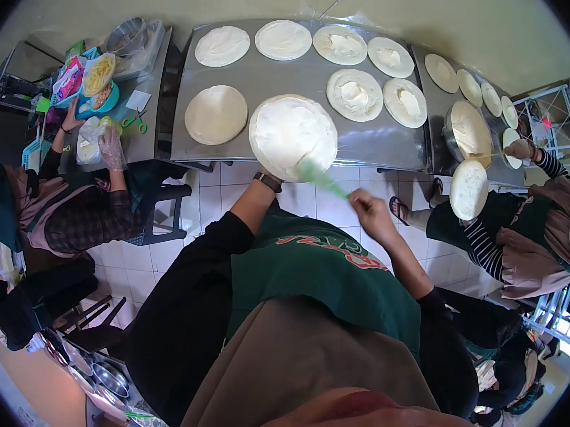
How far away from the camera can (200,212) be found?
53.49 inches

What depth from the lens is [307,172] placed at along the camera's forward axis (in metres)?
0.431

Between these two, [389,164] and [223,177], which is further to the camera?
[223,177]

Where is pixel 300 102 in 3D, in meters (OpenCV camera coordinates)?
(0.035, -0.244, 0.434)

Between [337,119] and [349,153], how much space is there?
117 millimetres

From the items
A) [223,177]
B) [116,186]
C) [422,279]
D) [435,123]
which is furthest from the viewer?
[223,177]

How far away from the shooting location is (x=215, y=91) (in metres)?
0.600

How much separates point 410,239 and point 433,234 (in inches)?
23.15

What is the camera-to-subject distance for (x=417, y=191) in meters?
1.343

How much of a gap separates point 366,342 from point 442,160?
811 millimetres

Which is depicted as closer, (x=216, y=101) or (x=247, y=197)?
(x=247, y=197)

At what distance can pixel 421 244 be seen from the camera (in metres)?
1.409

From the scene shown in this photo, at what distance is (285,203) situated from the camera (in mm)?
1324

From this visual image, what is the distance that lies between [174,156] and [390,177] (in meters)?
1.305

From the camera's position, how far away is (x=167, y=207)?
1.329m

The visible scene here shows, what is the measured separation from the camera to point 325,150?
18.09 inches

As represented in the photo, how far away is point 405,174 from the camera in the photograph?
53.73 inches

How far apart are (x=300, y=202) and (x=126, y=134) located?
1.039 m

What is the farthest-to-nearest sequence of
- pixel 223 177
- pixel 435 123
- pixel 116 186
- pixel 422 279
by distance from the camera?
pixel 223 177, pixel 435 123, pixel 116 186, pixel 422 279

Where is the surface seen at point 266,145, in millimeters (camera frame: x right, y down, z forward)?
(-37, -132, 414)

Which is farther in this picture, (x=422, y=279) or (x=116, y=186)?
(x=116, y=186)

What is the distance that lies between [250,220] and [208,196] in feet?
3.408

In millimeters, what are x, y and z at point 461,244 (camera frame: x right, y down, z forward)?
(673, 122, 623)
